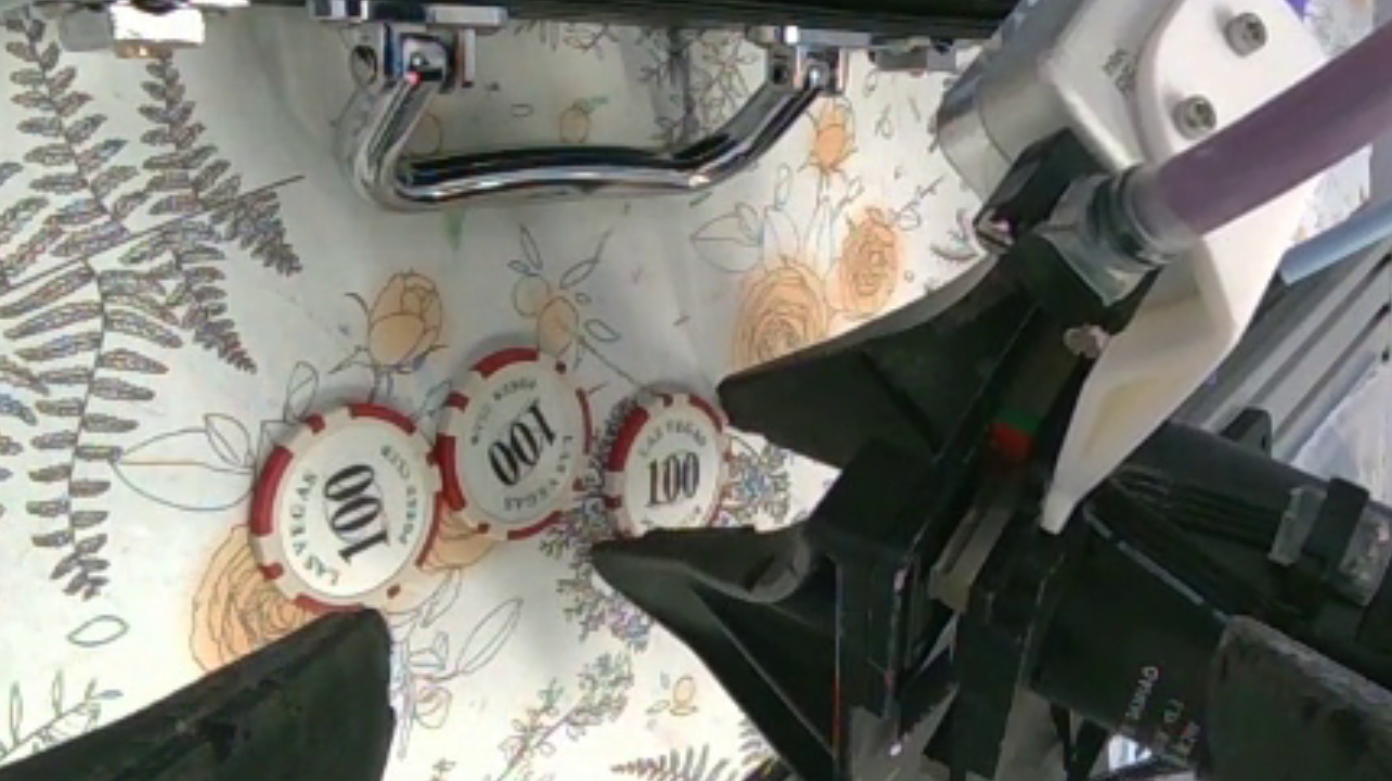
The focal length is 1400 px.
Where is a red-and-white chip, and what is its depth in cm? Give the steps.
Pixel: (346, 489)
Edge pixels: (278, 584), (411, 424)
Apparent size = √((411 - 278)² + (584 - 424)²) = 208 px
Physical size ≈ 3.8 cm
Depth = focal length × physical size / apparent size = 1400 × 3.8 / 208 = 25.6 cm
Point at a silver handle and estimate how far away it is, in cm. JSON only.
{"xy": [421, 60], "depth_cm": 22.1}
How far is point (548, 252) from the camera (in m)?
0.292
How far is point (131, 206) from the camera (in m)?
0.221
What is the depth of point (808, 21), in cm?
29.2
